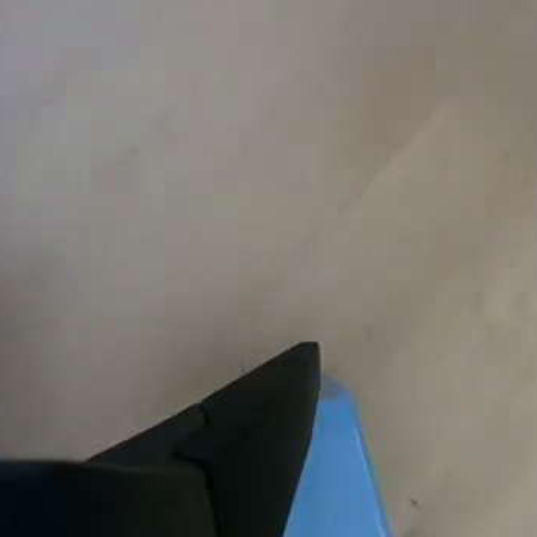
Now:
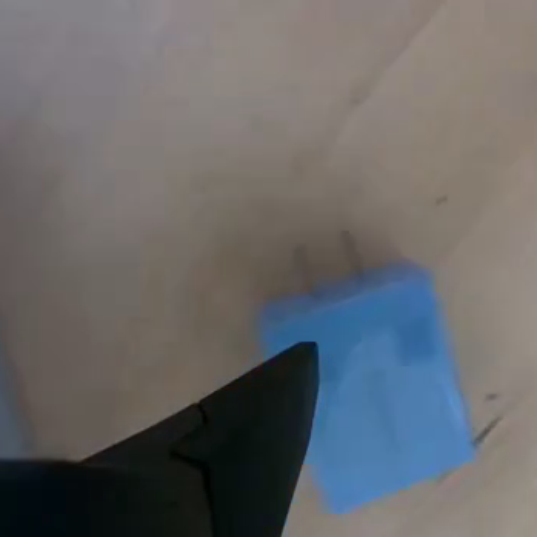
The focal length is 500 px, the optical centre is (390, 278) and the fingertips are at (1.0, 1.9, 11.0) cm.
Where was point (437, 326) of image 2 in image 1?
[360, 438]
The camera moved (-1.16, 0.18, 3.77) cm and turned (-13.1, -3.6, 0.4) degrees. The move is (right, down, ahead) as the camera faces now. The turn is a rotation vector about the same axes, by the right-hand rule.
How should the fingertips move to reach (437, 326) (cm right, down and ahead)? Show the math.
Same point in image 1: (360, 438)
Lens distortion: small
Without the rotation = (360, 438) rotated by (13.1, 3.6, -0.4) degrees = (393, 319)
Shift in x = 393 - 437 = -44 px
Pixels from centre = 393 - 390 = 3 px
Depth = (focal length * move right - pixels from centre * move ahead) / shift = (500 * (-1.16) - 3 * 3.77) / (-44) = (-580 - 11.31) / (-44) = -591.31 / (-44) = 13.4 cm
Right of the camera = (x - centre x) * depth / focal length = (437 - 390) * 13.4 / 500 = 1.3 cm
Down from the camera = (y - centre y) * depth / focal length = (326 - 278) * 13.4 / 500 = 1.3 cm
From the fingertips = (right, down, depth) - fingertips = (1.3, 1.3, 13.4) - (1.0, 1.9, 11.0) = (0.3, -0.6, 2.4) cm
Is that point where the fingertips would close? no
